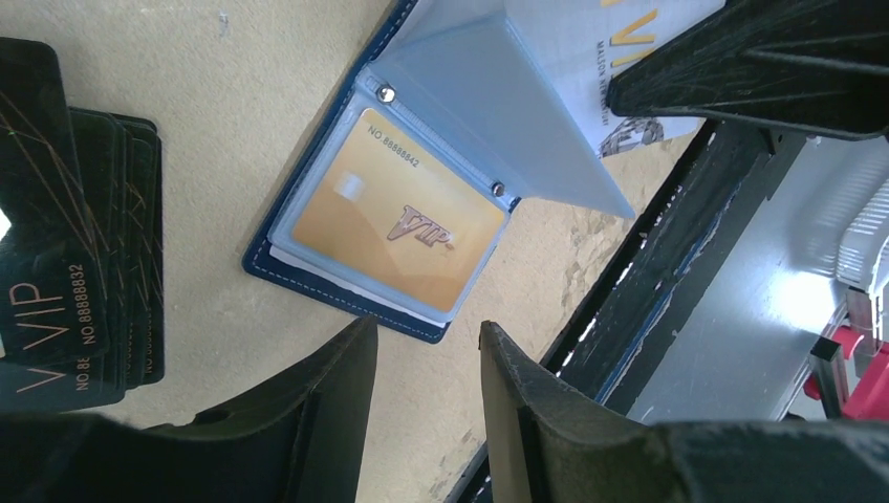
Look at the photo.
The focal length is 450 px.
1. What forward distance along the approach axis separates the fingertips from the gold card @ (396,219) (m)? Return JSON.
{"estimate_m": 0.049}
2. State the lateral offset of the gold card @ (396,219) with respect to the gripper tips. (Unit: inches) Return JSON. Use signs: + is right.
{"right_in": -0.5}
